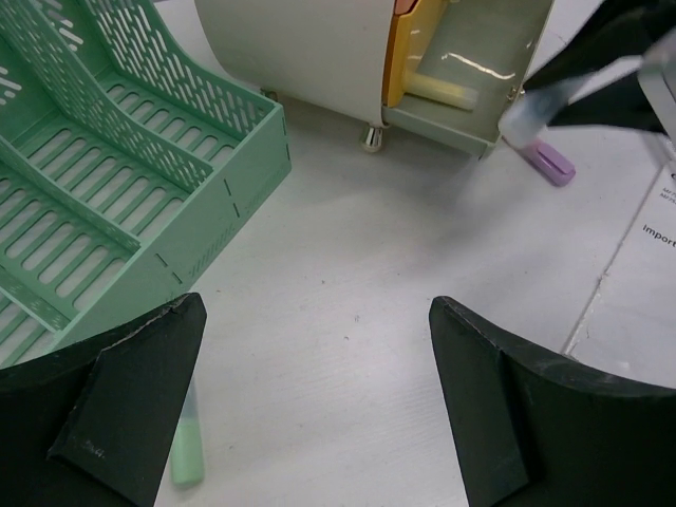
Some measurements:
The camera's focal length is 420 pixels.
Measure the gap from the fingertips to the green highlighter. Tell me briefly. Something like 224 mm.
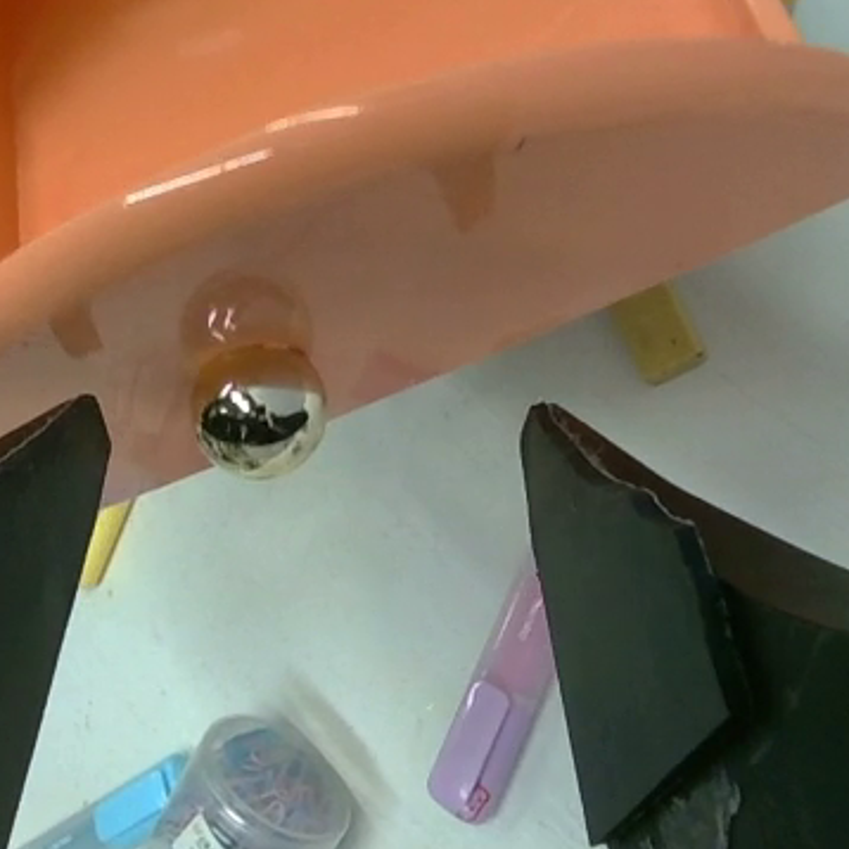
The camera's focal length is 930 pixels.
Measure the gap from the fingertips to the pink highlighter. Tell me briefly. Something like 195 mm.
